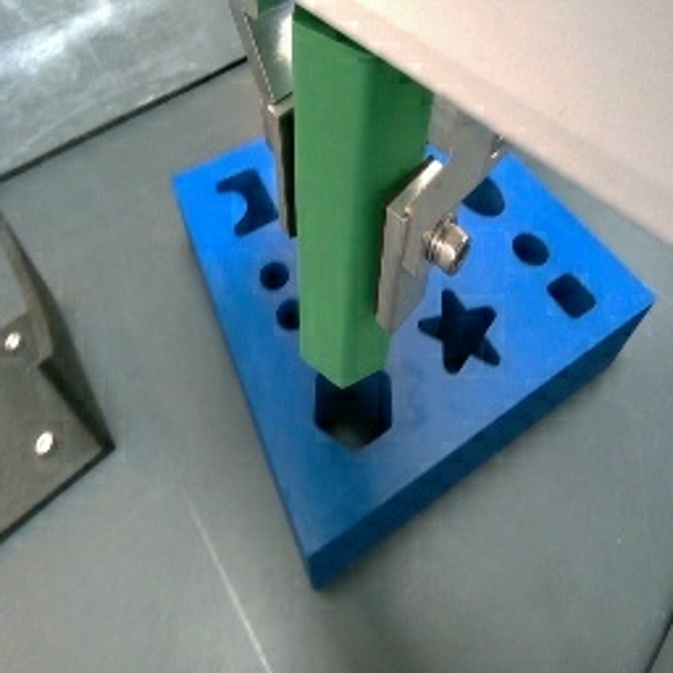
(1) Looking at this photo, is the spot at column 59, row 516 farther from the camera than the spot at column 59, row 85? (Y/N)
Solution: N
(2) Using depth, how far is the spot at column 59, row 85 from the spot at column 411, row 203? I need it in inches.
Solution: 17.0in
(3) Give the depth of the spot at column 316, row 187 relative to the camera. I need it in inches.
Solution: 4.7in
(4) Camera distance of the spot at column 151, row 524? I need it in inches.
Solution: 9.1in
